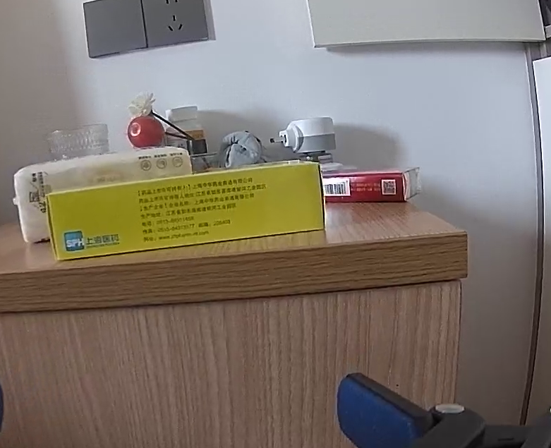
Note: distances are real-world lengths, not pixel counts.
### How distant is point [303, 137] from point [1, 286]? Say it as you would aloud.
four hundred forty-two millimetres

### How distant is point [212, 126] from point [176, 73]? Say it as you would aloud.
eighty-eight millimetres

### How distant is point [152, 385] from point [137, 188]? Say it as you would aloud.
one hundred fourteen millimetres

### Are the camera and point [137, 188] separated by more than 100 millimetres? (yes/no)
yes

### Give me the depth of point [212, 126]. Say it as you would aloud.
six hundred ninety-six millimetres

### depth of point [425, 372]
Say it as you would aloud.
two hundred eighty-five millimetres

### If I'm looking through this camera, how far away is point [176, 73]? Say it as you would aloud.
six hundred eighty-three millimetres

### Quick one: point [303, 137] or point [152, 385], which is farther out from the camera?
point [303, 137]

